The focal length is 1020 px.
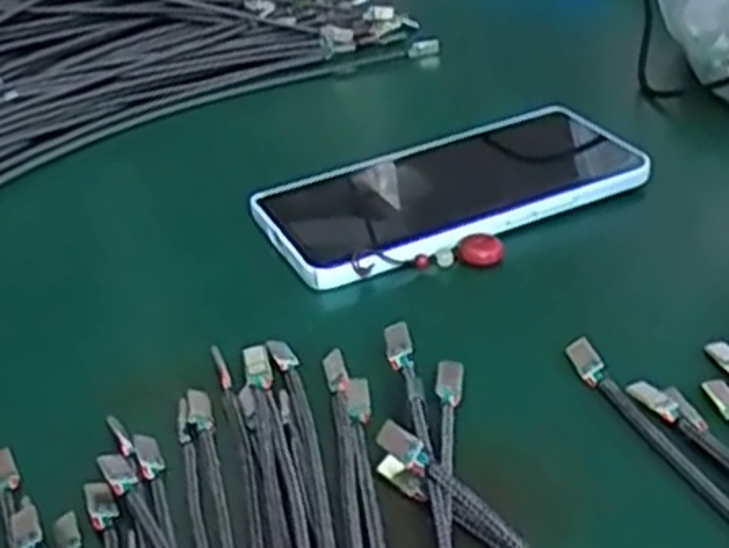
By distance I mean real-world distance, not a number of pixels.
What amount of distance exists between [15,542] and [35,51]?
39.7 centimetres

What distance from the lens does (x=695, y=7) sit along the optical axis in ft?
1.660

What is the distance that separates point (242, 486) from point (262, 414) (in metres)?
0.030

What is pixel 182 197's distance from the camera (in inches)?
21.02

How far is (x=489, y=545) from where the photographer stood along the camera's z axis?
0.285 m

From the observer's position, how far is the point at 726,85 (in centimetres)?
49.9

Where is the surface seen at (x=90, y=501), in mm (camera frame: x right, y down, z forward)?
(-83, 68, 307)

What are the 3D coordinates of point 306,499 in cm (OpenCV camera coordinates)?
(-1.7, 6.5, 29.6)

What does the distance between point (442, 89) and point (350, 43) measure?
0.066 meters

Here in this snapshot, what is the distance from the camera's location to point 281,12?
638mm

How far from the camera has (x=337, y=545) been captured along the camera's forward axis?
0.915 ft

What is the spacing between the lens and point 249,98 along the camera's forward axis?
1.944ft

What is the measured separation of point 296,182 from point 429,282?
0.088m

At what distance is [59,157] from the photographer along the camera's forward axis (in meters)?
0.541

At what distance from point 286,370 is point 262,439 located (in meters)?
0.038

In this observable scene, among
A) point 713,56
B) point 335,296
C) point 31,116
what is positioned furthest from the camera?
point 31,116

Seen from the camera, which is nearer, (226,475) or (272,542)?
(272,542)

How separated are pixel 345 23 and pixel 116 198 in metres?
0.192

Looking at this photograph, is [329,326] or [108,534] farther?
[329,326]

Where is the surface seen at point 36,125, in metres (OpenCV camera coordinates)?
(-0.181, -0.082, 0.556)

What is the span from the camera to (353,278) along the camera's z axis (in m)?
0.404

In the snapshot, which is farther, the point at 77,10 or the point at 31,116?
the point at 77,10

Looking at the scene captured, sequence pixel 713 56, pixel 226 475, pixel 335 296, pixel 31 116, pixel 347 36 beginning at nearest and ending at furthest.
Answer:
pixel 226 475, pixel 335 296, pixel 713 56, pixel 31 116, pixel 347 36
